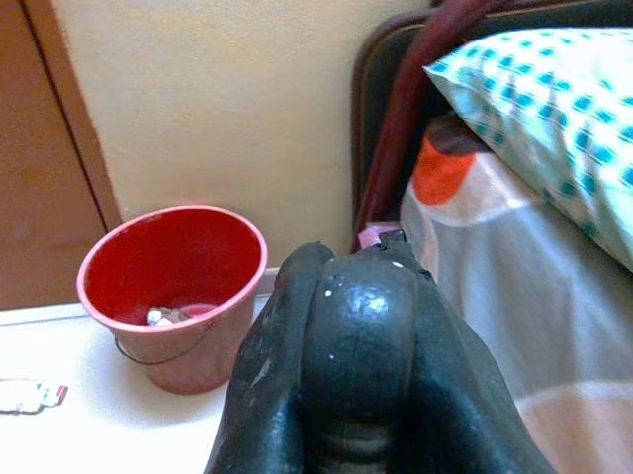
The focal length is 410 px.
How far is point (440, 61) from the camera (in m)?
0.50
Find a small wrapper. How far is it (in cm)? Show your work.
Location: (26, 394)
Opposite edges: (34, 379), (34, 414)
Span in pixels = 414 − 379 = 35 px
Real span ≈ 6.3 cm
Distance = focal length × real span / span in pixels = 410 × 6.3 / 35 = 73.8 cm
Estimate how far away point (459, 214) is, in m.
0.49
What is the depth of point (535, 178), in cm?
40.2
